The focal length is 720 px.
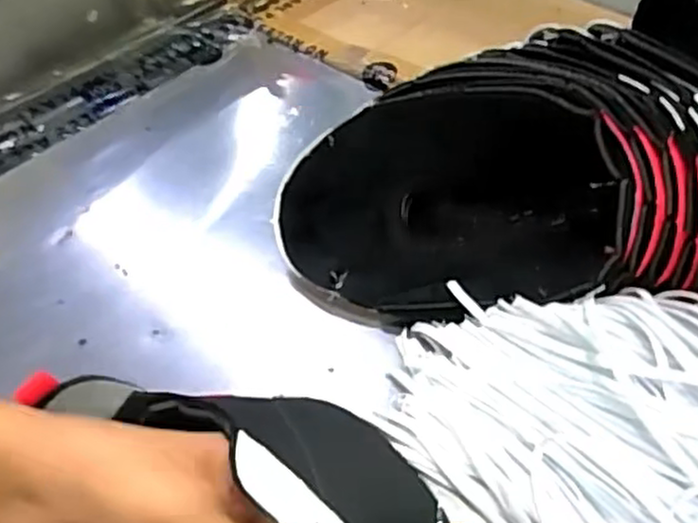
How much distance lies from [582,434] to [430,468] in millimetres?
85

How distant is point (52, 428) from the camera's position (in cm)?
29.1

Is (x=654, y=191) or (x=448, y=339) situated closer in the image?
(x=654, y=191)

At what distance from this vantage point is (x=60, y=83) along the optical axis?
26.65 inches

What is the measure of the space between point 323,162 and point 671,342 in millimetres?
255

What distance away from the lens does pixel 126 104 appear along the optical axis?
681 millimetres

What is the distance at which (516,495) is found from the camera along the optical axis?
371 mm

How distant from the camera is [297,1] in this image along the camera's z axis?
0.773m

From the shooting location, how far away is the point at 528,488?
0.371 metres

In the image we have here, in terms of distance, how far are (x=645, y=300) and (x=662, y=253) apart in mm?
29

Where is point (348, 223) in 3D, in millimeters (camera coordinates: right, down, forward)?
(0, -27, 505)

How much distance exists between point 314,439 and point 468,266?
0.169 metres

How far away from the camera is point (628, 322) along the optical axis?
0.399 metres

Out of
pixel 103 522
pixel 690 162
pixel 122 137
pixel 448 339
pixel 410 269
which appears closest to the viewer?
pixel 103 522

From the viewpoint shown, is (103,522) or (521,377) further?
(521,377)

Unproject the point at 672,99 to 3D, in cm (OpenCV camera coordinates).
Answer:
(18.2, -9.1, 39.0)

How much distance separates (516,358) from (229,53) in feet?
1.495

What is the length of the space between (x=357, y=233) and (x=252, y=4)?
378 millimetres

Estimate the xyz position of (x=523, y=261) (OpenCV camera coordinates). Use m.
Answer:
(0.114, 0.000, 0.464)

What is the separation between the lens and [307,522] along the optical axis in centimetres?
29.7

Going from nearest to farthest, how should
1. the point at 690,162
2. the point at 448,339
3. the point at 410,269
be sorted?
the point at 690,162 < the point at 448,339 < the point at 410,269

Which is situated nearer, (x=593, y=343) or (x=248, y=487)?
(x=248, y=487)

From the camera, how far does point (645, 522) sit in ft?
1.137
